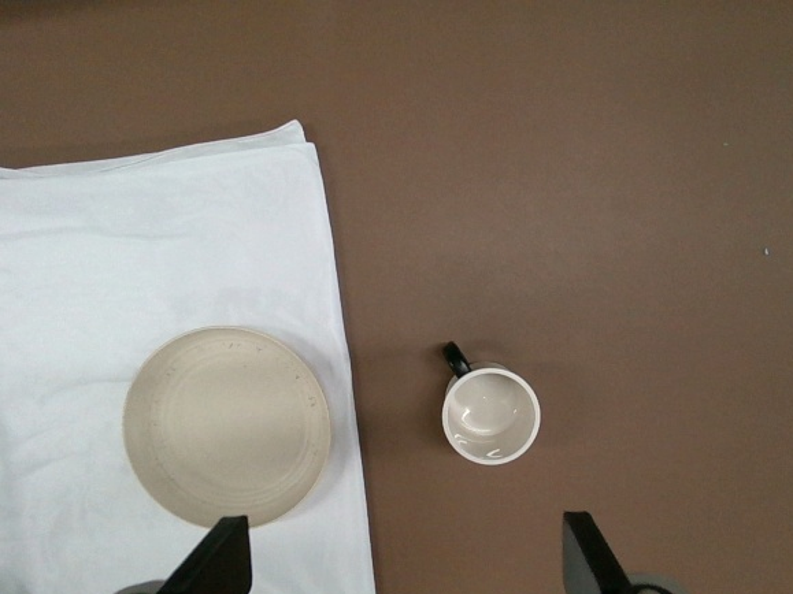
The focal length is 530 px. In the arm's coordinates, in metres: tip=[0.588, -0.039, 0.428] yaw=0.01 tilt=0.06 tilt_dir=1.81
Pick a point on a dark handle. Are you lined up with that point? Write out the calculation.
Dark handle: pixel (452, 352)
Where the gripper would land: (433, 361)
Error right in the image ≈ 0.020 m
Error up in the image ≈ 0.015 m
Image right, in the arm's axes = (cos(yaw), sin(yaw)) = (cos(0.01), sin(0.01)) = (1.000, 0.010)
Image up, in the arm's axes = (-sin(yaw), cos(yaw)) = (-0.010, 1.000)
Move = error right × image right + error up × image up = 0.020 × (1.000, 0.010) + 0.015 × (-0.010, 1.000) = (0.020, 0.015) m
Target = tip + move = (0.588, -0.039) + (0.020, 0.015) = (0.608, -0.024) m
Distance to move = √(0.020² + 0.015²) = 0.025 m
Lined up (within 0.02 m)? 0.025 ≥ 0.02, so no
